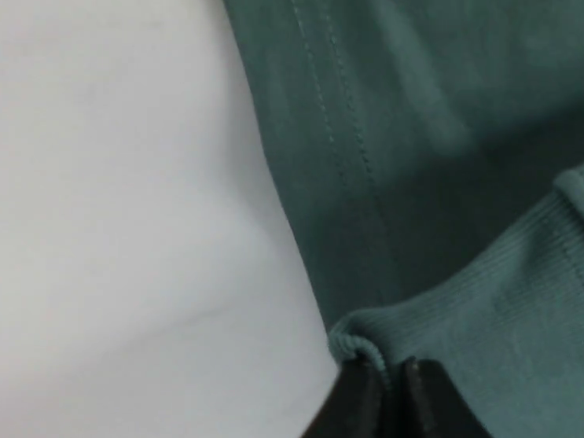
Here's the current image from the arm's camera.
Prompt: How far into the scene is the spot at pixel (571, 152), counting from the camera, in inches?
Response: approximately 5.9 in

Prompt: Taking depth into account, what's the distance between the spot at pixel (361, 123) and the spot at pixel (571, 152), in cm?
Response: approximately 4.6 cm

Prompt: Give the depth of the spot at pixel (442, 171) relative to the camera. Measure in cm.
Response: approximately 15.5 cm

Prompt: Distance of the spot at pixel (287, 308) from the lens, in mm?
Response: approximately 175 mm

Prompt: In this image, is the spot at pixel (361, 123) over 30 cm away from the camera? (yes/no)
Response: no

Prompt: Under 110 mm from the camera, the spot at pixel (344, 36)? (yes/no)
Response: no

